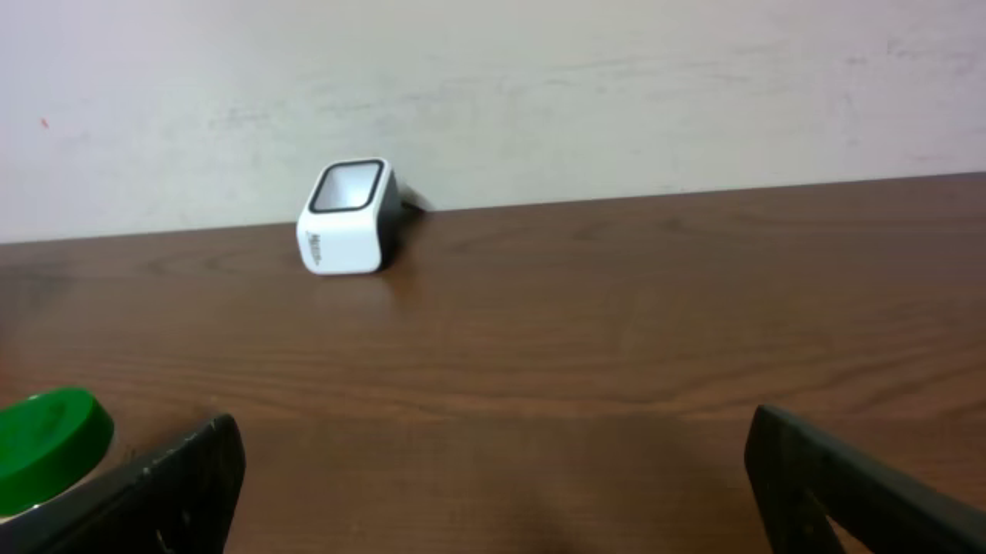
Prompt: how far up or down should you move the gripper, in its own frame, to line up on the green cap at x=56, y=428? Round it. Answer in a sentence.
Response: The up/down move of the end effector in its own frame that lines it up with the green cap at x=56, y=428 is 4 inches down.

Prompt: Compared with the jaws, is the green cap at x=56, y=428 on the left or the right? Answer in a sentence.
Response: Measured against the claw, the green cap at x=56, y=428 lies left.

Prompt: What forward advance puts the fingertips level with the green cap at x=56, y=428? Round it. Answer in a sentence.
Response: The forward distance from the fingertips along the gripper's pointing direction to the green cap at x=56, y=428 is 5 inches.

